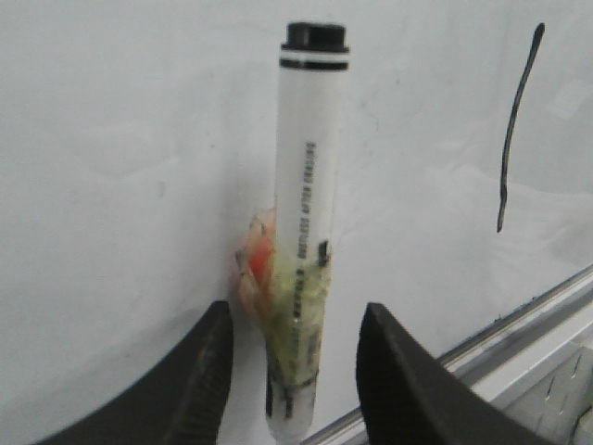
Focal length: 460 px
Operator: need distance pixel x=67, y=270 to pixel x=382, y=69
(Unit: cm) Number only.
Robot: 10.1
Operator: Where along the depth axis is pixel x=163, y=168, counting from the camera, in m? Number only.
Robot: 0.109
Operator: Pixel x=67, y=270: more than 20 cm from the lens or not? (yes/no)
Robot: No
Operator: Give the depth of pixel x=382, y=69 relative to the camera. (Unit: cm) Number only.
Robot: 13.8
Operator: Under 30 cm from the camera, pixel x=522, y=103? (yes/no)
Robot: Yes
